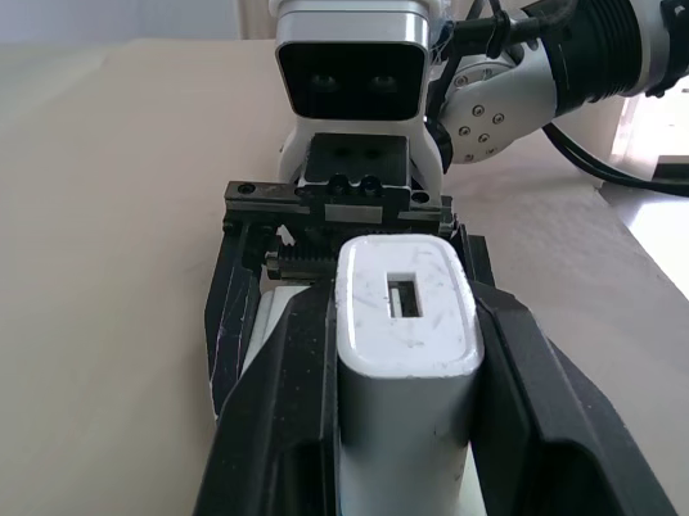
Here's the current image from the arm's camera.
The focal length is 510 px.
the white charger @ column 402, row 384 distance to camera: 71 millimeters
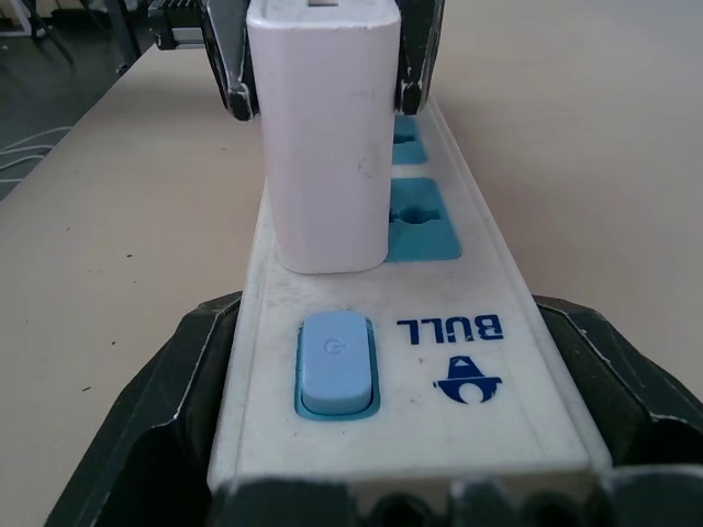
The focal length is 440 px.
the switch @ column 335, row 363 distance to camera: 68 millimeters
